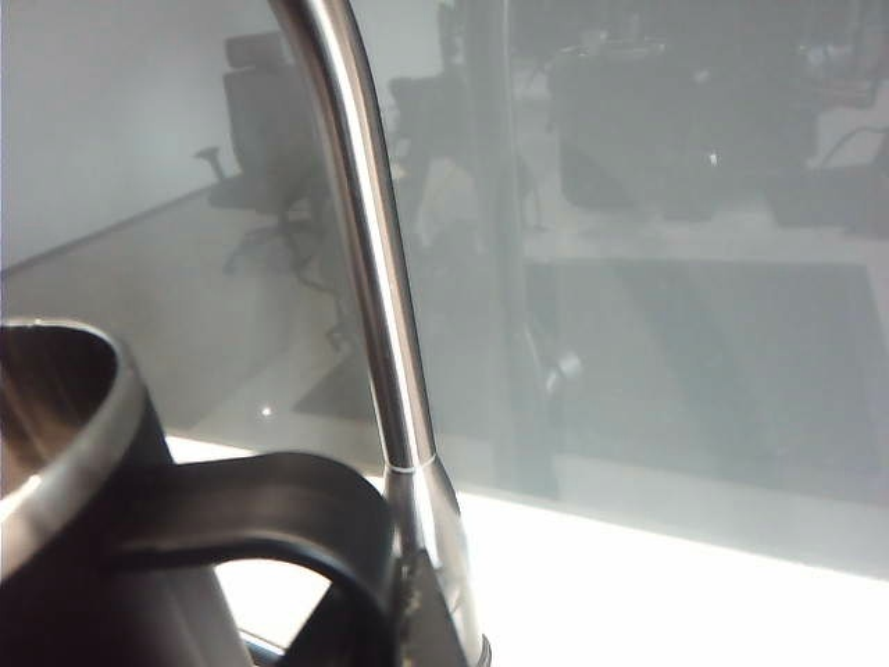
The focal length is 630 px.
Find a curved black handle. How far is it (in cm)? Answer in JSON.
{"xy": [295, 507], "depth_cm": 7.9}
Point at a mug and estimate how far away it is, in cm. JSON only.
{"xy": [115, 534], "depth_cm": 7.7}
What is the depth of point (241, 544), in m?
0.075
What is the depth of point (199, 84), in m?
0.323
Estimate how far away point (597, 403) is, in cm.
32.6
